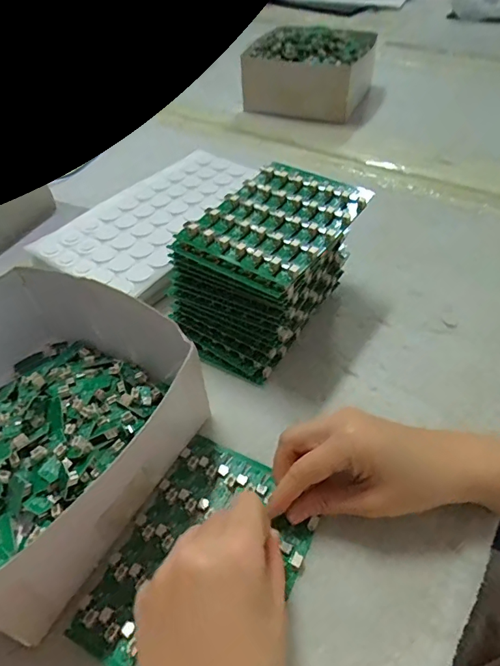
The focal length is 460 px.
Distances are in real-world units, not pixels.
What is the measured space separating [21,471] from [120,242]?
275 millimetres

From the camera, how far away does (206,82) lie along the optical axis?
95.7 cm

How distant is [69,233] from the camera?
53.1 centimetres

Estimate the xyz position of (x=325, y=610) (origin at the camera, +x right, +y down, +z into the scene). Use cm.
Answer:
(4.9, 17.8, 29.2)

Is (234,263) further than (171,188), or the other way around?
(171,188)

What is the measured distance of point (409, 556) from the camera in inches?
12.54

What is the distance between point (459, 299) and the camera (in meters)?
0.49

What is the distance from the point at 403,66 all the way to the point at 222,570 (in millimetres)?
1078

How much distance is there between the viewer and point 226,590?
21.7cm

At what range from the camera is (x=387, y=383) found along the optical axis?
16.38 inches

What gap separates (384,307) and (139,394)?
0.27m

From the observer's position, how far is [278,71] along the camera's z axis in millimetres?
792

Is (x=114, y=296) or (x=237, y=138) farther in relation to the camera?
(x=237, y=138)

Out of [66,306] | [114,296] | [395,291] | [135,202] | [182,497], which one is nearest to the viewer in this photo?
[182,497]

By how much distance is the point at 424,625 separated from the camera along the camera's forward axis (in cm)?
28.8

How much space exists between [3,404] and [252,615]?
287 millimetres

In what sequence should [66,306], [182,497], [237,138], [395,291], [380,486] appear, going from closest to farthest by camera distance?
[380,486] < [182,497] < [66,306] < [395,291] < [237,138]

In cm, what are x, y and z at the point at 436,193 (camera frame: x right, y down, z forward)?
(25.0, -18.7, 61.1)

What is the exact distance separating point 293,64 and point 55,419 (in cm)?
71.5

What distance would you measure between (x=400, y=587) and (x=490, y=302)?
31.4 cm

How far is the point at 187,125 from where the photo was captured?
2.652ft

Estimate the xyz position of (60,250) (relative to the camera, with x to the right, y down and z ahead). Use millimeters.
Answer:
(-213, -93, 511)
